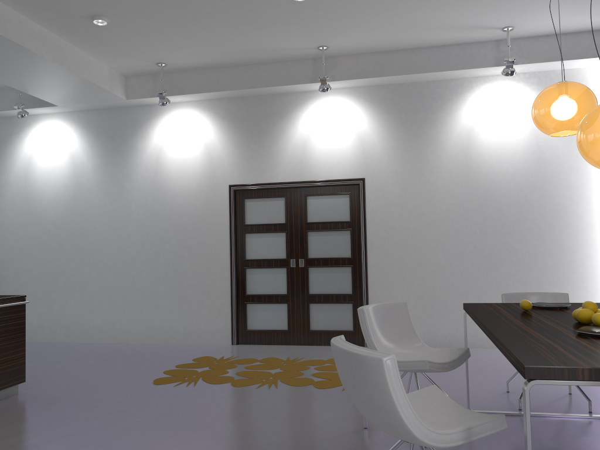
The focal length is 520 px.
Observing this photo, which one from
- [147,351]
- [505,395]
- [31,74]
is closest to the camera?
[505,395]

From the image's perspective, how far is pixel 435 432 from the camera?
197 centimetres

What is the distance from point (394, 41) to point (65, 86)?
12.7 feet

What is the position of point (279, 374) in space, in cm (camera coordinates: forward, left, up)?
(500, 20, -144)

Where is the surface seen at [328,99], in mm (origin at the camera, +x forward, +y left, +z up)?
(6531, -357, 1572)

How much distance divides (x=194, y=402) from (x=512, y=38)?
505 centimetres

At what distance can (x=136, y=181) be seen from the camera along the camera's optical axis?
7.03 m

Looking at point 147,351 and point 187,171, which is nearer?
point 147,351

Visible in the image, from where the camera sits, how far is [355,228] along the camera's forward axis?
642 centimetres

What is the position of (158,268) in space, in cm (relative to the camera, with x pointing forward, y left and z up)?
(691, 188, -58)

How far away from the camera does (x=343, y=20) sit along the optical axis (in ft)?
17.2

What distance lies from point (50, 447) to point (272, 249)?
3.76 meters

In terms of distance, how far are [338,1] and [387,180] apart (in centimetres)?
226

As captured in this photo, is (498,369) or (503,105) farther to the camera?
(503,105)

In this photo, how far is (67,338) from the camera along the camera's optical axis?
7.14 metres

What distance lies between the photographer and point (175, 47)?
5.83 meters

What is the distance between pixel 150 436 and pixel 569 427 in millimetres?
2736

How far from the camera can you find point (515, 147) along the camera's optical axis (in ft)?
19.9

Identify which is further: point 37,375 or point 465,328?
point 37,375

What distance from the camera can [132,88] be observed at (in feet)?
22.2

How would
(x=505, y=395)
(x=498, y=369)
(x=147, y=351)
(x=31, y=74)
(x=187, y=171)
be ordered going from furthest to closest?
(x=187, y=171) → (x=147, y=351) → (x=31, y=74) → (x=498, y=369) → (x=505, y=395)

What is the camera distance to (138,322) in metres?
6.94

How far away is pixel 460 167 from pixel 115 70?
4407 millimetres
